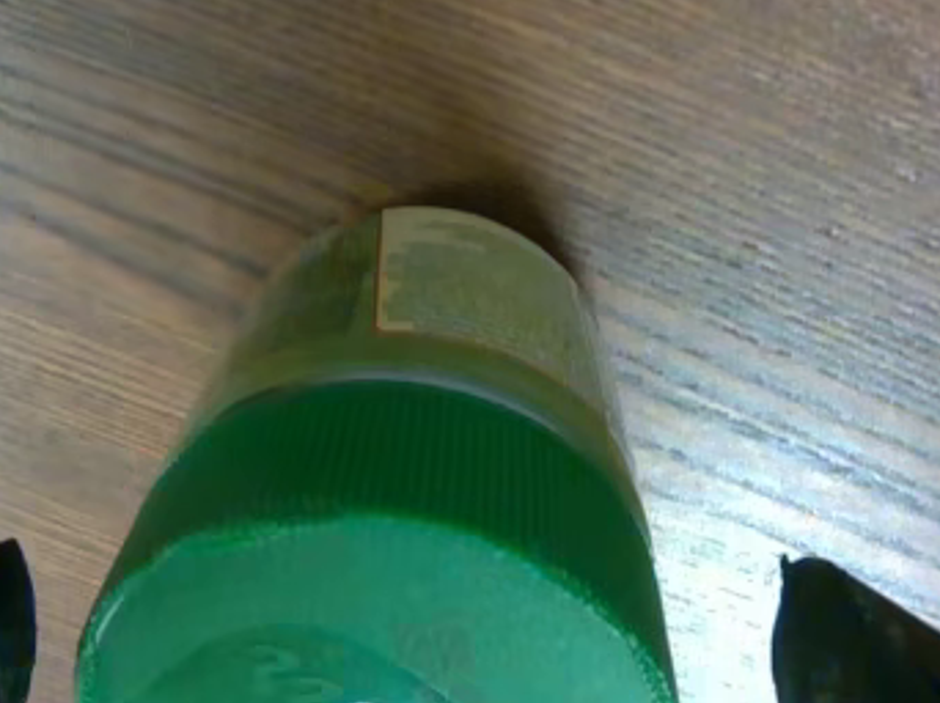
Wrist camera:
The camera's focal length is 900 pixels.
(1) What distance is the lid from the robot's fingertips, in cm?
Solution: 2.0 centimeters
